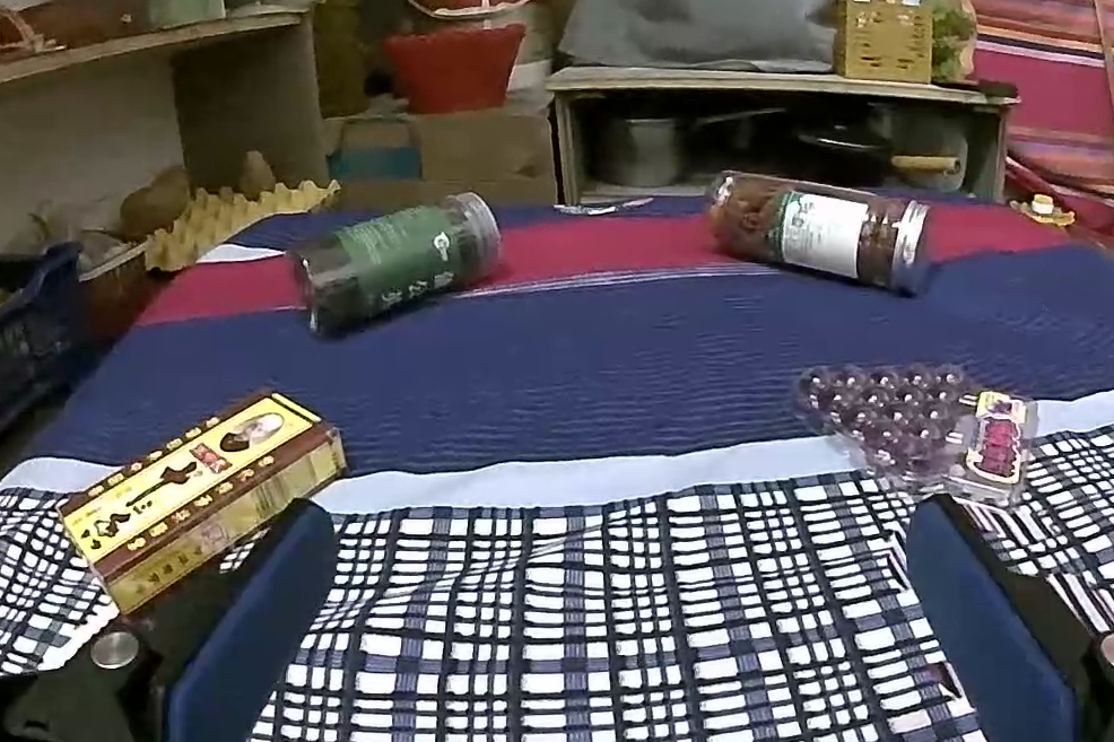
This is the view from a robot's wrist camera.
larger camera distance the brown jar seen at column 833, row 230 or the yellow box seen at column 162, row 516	The brown jar.
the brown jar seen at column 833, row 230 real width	5.4 centimetres.
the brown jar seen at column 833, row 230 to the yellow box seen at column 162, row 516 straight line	38.6 centimetres.
